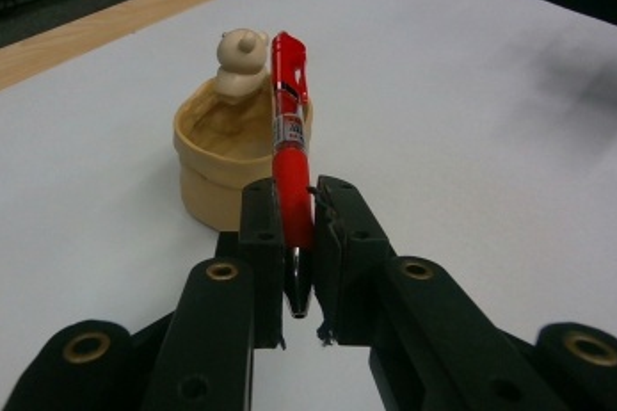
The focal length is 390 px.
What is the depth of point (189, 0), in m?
0.470
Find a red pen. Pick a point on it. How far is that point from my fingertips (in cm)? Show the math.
Where the fingertips would meet: at (292, 223), depth: about 11.4 cm
Red pen: at (288, 50), depth: about 15.8 cm
Forward = object depth - fingertip depth = 15.8 - 11.4 = 4.4 cm
Right of the fingertips: about 0.2 cm
Down from the fingertips: about -6.8 cm
Total distance = sqrt(forward^2 + right^2 + down^2) = sqrt(4.4^2 + 0.2^2 + (-6.8)^2) = 8.1 cm
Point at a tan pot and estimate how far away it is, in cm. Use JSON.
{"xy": [221, 130], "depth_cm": 25.3}
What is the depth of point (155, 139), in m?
0.301
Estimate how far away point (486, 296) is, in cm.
23.2
